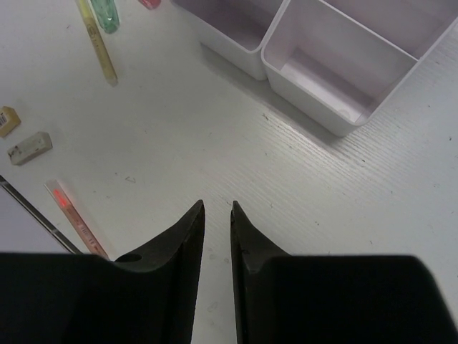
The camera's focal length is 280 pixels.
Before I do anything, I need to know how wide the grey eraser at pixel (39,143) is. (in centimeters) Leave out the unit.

2.3

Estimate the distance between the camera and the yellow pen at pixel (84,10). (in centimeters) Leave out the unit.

32.1

